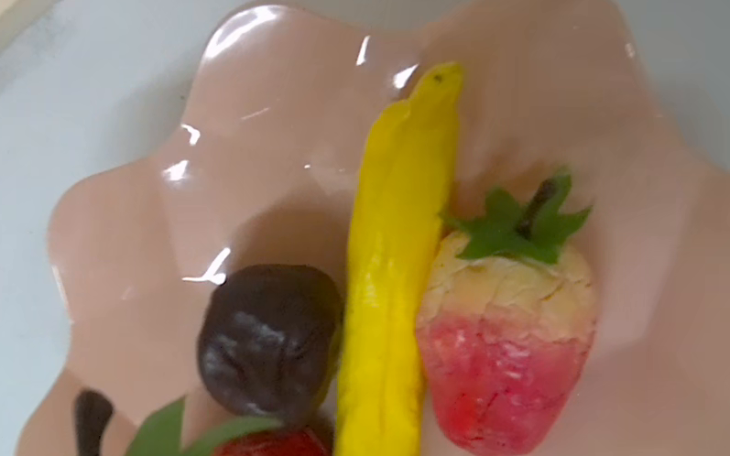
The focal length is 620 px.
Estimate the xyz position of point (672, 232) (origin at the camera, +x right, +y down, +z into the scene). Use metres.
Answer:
(0.081, 0.004, 0.201)

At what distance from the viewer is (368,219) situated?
21.2cm

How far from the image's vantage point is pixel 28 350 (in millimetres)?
295

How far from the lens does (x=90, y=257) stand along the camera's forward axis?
234 mm

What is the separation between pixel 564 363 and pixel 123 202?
16.2 cm

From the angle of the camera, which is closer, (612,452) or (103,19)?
(612,452)

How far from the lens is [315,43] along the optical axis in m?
0.225

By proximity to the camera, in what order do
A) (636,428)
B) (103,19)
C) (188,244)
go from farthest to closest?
(103,19)
(188,244)
(636,428)

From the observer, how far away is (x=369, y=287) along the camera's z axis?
21.5 cm

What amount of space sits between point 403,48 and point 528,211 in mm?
64

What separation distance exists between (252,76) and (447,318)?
10.5cm

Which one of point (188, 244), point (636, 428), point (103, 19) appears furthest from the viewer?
point (103, 19)

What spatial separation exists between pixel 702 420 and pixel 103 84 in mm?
284

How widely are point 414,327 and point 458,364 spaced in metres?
0.022

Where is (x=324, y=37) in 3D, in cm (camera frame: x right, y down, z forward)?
(-1.6, -5.9, 22.4)

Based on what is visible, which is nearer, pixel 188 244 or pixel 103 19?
pixel 188 244

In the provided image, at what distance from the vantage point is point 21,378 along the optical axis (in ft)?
0.957

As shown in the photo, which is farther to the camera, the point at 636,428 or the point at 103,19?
the point at 103,19

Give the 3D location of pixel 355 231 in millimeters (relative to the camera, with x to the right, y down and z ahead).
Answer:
(-5, 2, 218)

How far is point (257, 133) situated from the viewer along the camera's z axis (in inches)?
9.38

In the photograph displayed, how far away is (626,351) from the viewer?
0.704 feet

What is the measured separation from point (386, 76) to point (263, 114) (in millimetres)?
45

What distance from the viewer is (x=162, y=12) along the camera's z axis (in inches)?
12.31
